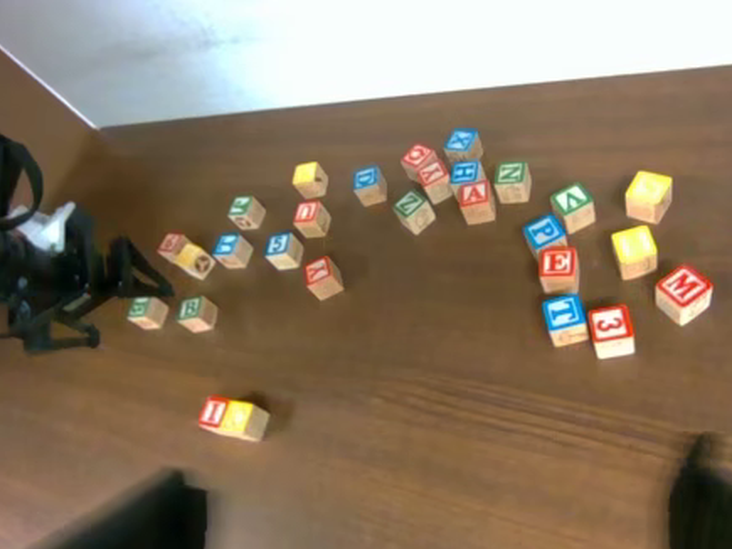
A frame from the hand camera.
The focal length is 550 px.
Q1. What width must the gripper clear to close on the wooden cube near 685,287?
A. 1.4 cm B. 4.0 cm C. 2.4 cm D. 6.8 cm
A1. B

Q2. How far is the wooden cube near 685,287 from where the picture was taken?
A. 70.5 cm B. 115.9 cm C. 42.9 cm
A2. C

